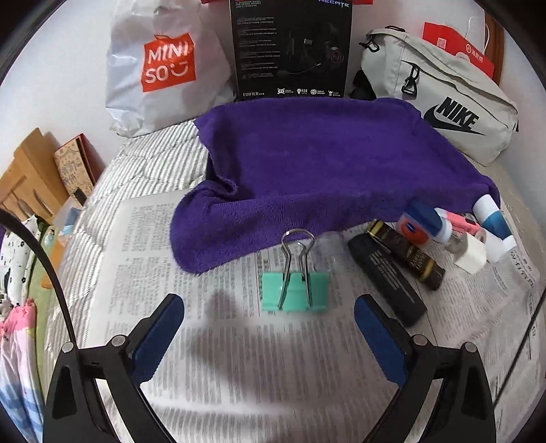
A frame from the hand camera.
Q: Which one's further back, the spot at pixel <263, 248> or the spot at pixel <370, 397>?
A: The spot at pixel <263, 248>
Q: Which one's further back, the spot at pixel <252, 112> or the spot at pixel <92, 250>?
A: The spot at pixel <252, 112>
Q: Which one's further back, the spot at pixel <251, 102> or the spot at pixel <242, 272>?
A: The spot at pixel <251, 102>
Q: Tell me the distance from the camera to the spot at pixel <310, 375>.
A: 103 millimeters
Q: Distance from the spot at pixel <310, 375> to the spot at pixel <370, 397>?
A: 43 millimeters
